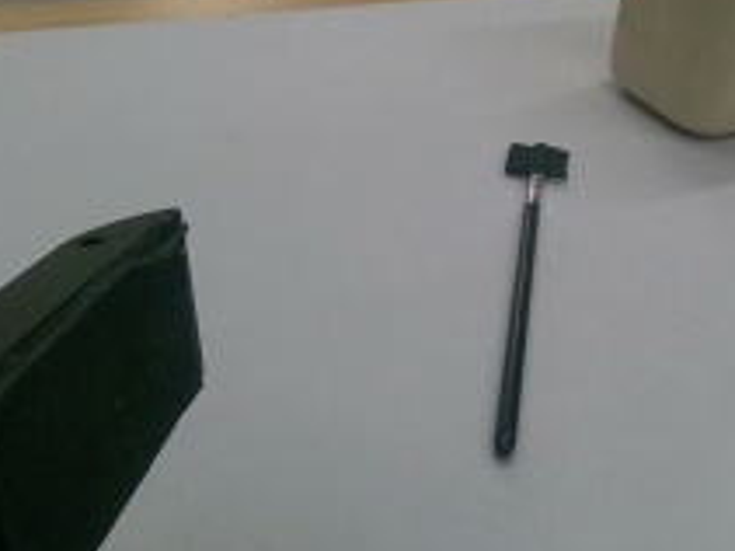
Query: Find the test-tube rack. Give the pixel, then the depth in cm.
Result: There isn't a test-tube rack in this view.
Query: Where in the image do you see the brush, and how far from the camera (in cm)?
Result: (x=520, y=287), 24 cm
